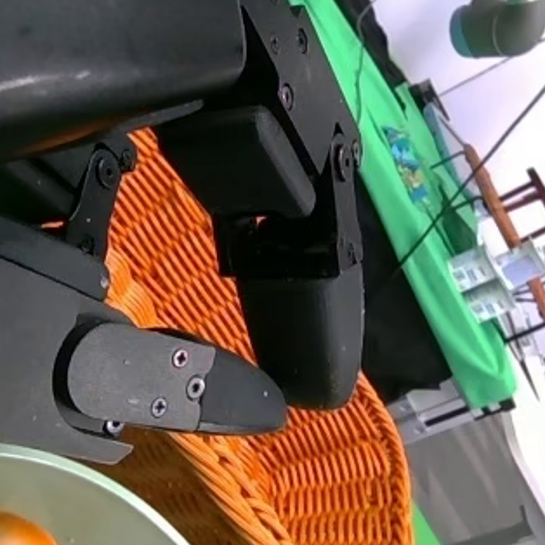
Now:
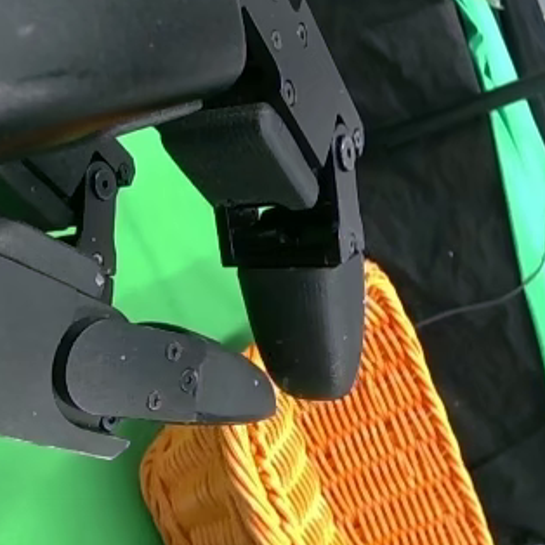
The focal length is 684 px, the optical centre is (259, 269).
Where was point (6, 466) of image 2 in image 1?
out of view
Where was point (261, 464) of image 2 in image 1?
hidden
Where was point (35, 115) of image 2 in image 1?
on the gripper
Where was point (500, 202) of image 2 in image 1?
hidden
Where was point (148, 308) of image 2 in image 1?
out of view
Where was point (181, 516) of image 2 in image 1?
out of view
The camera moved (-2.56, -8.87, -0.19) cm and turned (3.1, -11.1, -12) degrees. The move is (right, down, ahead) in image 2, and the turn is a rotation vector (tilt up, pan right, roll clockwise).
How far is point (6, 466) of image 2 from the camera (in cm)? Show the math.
Match in image 1: out of view, so can't triangulate
Depth ≈ 24.9 cm
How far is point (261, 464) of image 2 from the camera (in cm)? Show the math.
Match in image 1: hidden, so can't triangulate
Depth ≈ 23.3 cm
